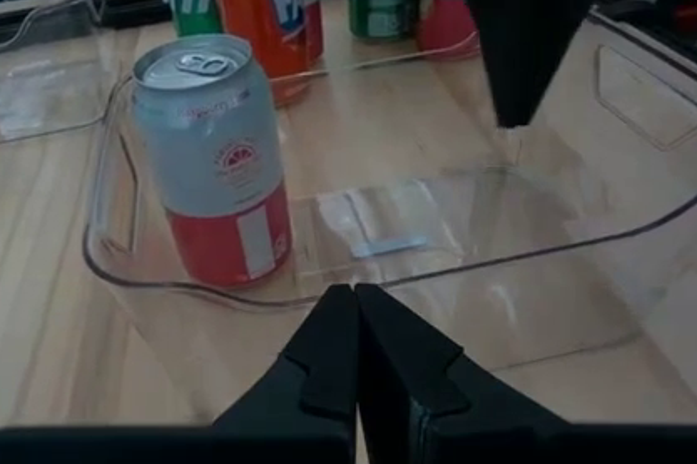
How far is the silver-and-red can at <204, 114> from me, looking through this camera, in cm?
22.8 cm
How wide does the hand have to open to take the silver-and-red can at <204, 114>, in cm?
6.1 cm
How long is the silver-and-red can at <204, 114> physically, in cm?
12.7 cm
